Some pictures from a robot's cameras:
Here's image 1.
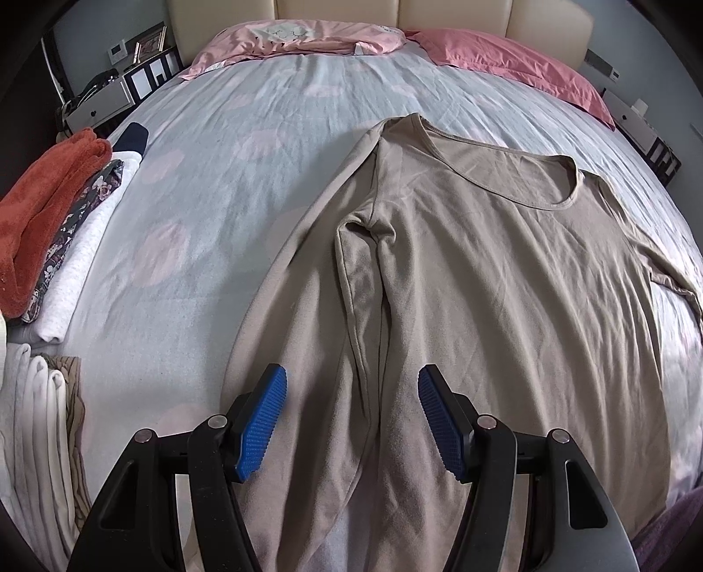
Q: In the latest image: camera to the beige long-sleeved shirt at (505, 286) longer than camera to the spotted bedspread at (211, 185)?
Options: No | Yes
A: No
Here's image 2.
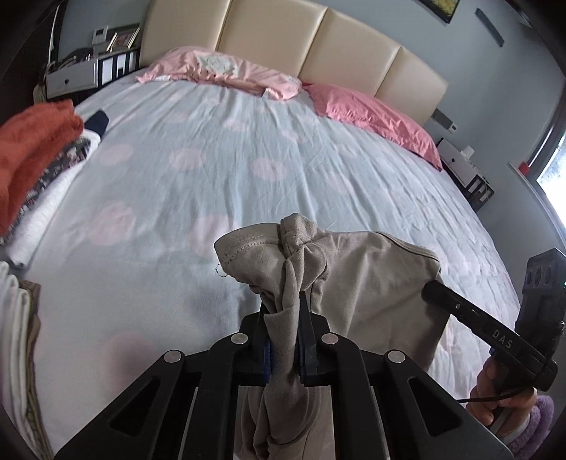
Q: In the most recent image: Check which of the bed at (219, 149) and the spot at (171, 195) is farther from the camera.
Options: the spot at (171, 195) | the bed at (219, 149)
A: the bed at (219, 149)
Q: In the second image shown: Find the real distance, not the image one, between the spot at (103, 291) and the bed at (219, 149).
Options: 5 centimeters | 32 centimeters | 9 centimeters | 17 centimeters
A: 32 centimeters
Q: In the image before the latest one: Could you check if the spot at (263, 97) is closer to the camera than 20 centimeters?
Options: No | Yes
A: No
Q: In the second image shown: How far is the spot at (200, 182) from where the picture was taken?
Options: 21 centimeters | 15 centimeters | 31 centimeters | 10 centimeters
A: 31 centimeters
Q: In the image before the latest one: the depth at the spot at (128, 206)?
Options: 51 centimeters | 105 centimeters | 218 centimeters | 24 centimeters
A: 24 centimeters
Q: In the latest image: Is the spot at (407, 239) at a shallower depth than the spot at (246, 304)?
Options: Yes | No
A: No
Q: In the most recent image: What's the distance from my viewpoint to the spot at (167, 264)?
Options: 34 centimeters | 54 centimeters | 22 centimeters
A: 22 centimeters
